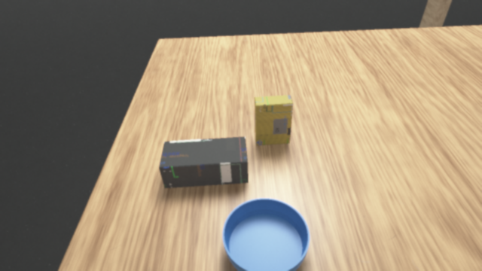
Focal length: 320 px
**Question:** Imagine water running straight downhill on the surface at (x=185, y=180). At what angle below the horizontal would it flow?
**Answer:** 90 degrees

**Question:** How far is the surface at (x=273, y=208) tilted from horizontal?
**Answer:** 78 degrees

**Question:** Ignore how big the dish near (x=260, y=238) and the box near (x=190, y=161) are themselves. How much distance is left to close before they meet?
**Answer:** 4 centimetres

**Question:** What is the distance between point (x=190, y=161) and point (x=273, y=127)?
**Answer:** 10 centimetres

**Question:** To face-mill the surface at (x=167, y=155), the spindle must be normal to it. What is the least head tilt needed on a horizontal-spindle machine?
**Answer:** 90 degrees

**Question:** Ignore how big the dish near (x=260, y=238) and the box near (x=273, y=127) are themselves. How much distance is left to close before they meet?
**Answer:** 10 centimetres

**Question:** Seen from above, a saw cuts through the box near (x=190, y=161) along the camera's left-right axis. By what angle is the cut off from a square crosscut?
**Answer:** 89 degrees

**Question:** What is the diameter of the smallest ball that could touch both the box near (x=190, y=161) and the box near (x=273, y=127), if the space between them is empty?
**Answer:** 2 centimetres

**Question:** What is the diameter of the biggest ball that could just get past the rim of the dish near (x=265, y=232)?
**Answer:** 7 centimetres

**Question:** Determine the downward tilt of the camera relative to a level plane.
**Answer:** 40 degrees

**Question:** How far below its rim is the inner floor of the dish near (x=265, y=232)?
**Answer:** 2 centimetres

